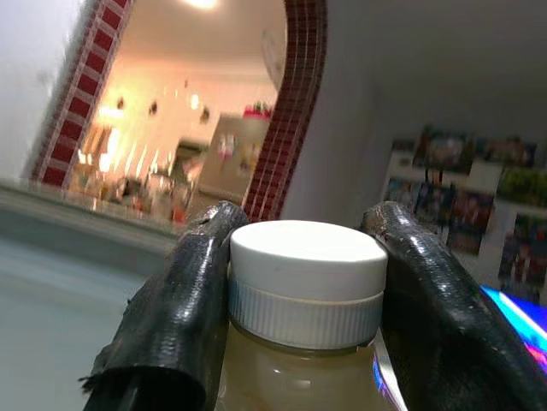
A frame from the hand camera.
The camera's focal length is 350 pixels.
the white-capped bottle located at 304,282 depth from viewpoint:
64 millimetres
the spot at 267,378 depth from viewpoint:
67 millimetres
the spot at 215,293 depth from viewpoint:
66 millimetres
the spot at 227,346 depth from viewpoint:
71 millimetres
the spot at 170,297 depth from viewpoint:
61 millimetres
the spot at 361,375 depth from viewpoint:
70 millimetres
